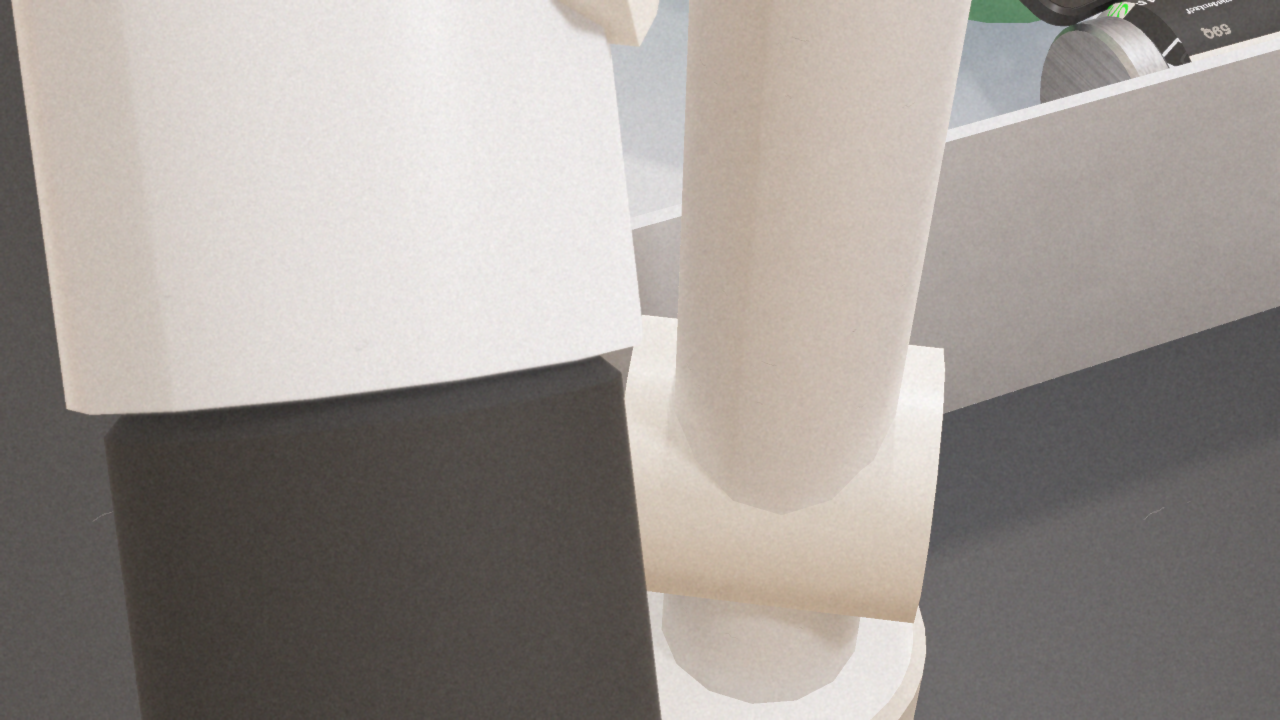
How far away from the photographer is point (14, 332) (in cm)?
72.5

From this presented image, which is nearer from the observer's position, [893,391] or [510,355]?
[510,355]

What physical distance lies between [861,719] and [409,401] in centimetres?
41.8

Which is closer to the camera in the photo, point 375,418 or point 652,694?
point 375,418

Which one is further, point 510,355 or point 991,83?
point 991,83

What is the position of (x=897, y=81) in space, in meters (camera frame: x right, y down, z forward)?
(0.048, -0.052, 0.408)

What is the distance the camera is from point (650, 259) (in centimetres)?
60.2

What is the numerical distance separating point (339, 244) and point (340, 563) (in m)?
0.03

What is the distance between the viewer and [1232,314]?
74.1cm

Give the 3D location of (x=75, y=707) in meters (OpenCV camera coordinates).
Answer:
(-0.160, 0.098, 0.623)

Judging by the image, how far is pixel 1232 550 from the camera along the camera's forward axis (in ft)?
2.21

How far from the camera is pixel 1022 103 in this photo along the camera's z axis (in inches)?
32.14

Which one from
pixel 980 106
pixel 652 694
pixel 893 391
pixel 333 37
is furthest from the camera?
pixel 980 106

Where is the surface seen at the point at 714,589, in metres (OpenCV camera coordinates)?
(0.018, 0.057, 0.545)

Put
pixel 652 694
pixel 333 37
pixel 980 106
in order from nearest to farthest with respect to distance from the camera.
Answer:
pixel 333 37
pixel 652 694
pixel 980 106

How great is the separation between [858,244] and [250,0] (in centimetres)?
27.8

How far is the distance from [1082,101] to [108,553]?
1.041ft

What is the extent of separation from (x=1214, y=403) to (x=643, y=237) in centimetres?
22.8

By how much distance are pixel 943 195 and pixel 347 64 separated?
469mm

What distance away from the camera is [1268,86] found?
0.66 meters

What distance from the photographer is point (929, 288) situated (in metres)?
0.66

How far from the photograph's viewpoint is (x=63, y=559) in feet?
2.17

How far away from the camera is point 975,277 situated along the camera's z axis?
2.192 ft
